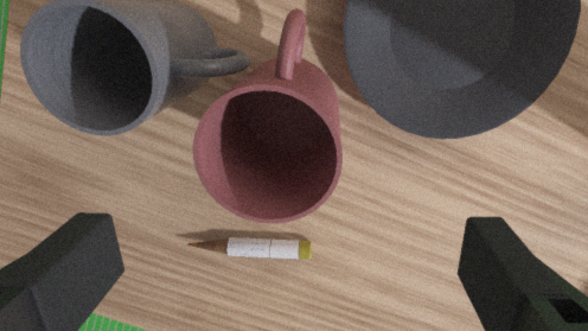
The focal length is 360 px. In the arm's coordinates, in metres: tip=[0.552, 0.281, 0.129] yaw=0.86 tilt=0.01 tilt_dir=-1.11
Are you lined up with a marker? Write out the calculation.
Marker: pixel (259, 247)
Going straight down, the gripper lands at: (316, 86)
Error right in the picture ≈ -0.055 m
Error up in the picture ≈ -0.148 m
Picture right, in the arm's axes = (cos(yaw), sin(yaw)) = (cos(0.86), sin(0.86)) = (0.652, 0.758)
Picture up, in the arm's axes = (-sin(yaw), cos(yaw)) = (-0.758, 0.652)
Move = error right × picture right + error up × picture up = -0.055 × (0.652, 0.758) + (-0.148) × (-0.758, 0.652) = (0.076, -0.138) m
New position = tip + move = (0.552, 0.281) + (0.076, -0.138) = (0.628, 0.143) m
Length of the move = √(0.076² + (-0.138)²) = 0.158 m
Lined up (within 0.02 m)? 0.158 ≥ 0.02, so no
